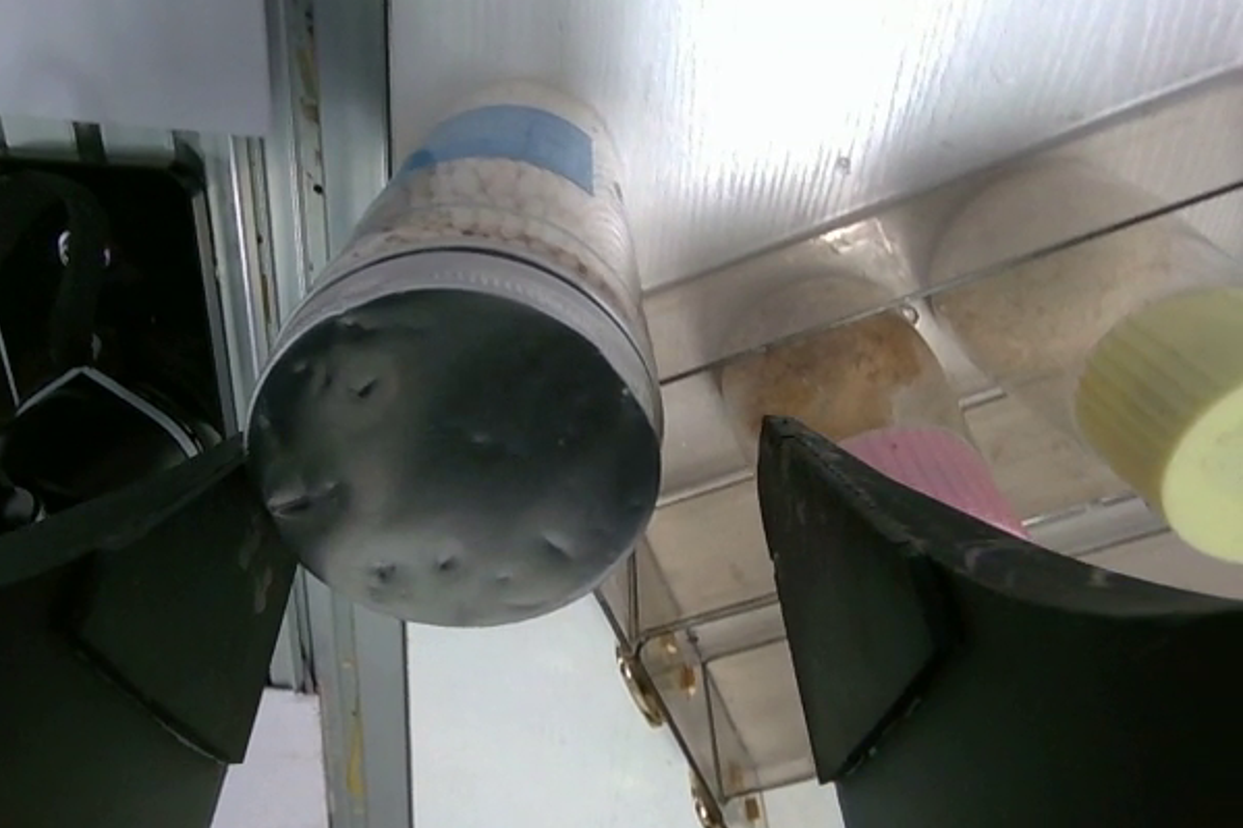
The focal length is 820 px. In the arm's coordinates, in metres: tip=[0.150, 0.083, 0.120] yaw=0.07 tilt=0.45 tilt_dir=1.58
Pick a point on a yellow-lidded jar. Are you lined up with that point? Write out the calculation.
Yellow-lidded jar: at (1156, 403)
Where the gripper would land: (534, 431)
Error right in the image ≈ 0.120 m
Error up in the image ≈ 0.001 m
Image right, in the arm's axes = (cos(yaw), sin(yaw)) = (cos(0.07), sin(0.07)) = (0.998, 0.070)
Image up, in the arm's axes = (-sin(yaw), cos(yaw)) = (-0.070, 0.998)
Move = error right * image right + error up * image up = 0.120 * (0.998, 0.070) + 0.001 * (-0.070, 0.998) = (0.120, 0.009) m
Target = tip + move = (0.150, 0.083) + (0.120, 0.009) = (0.270, 0.092) m
Distance to move = sqrt(0.120^2 + 0.009^2) = 0.120 m
Lined up (within 0.02 m)? 0.120 >= 0.02, so no
